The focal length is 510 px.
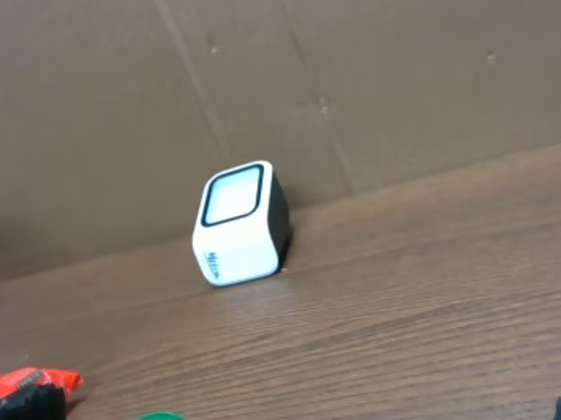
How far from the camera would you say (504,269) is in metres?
0.396

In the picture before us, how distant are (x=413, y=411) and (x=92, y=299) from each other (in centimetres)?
48.7

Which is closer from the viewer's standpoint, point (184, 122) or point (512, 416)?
point (512, 416)

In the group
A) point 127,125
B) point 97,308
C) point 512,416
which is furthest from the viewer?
point 127,125

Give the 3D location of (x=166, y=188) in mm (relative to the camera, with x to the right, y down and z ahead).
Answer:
(-159, -30, 737)

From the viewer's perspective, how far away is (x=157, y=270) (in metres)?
0.677

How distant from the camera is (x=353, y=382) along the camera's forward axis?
35.3 centimetres

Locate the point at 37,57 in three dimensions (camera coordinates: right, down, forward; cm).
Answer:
(-31.7, -19.9, 69.1)

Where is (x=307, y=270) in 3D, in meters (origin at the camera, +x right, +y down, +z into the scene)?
(0.028, 0.062, 0.521)

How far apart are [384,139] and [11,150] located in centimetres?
55.5

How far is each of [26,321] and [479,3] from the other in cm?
67.3

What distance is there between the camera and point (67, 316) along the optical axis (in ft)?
2.144

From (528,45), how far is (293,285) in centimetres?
34.1

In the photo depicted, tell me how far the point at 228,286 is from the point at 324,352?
0.188m

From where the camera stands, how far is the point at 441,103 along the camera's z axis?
0.564m

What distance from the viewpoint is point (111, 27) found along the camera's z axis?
2.094 feet

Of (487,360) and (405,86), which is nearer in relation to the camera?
(487,360)

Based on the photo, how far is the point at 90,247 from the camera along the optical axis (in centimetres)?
84.1

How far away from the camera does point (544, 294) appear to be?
0.355 meters

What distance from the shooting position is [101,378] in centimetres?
49.3

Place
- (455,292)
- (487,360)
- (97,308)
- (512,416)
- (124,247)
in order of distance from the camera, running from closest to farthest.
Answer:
(512,416)
(487,360)
(455,292)
(97,308)
(124,247)

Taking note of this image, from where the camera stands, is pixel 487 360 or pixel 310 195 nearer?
pixel 487 360

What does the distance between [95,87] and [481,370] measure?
1.919ft
